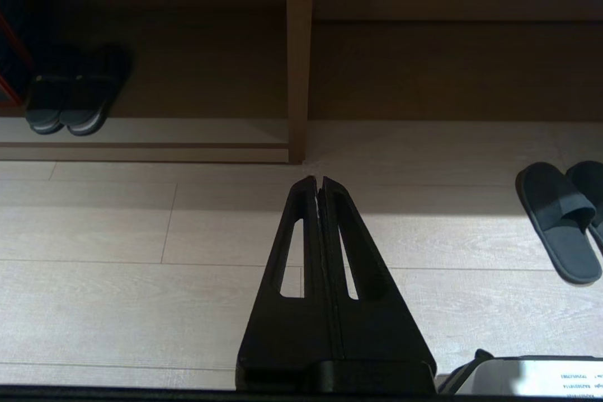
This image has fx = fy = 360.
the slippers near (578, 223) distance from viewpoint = 75.2 cm
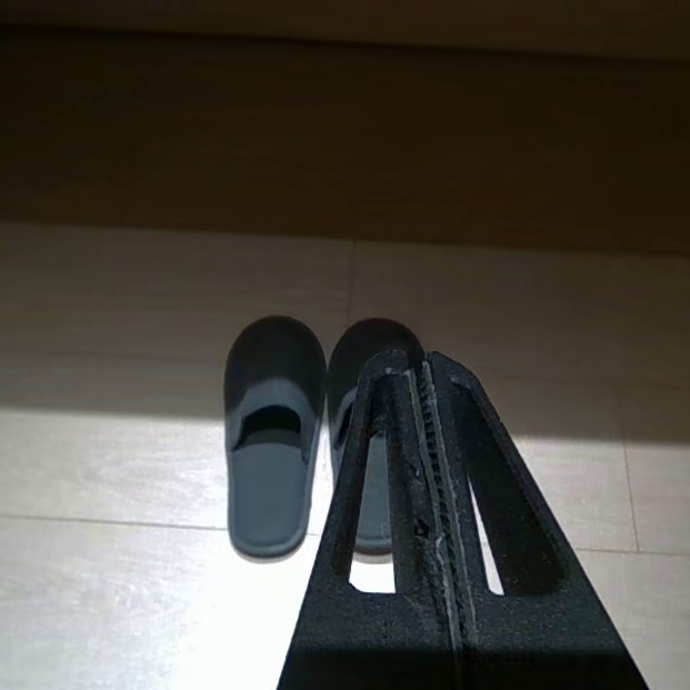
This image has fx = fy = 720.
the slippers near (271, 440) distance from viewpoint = 75.7 cm
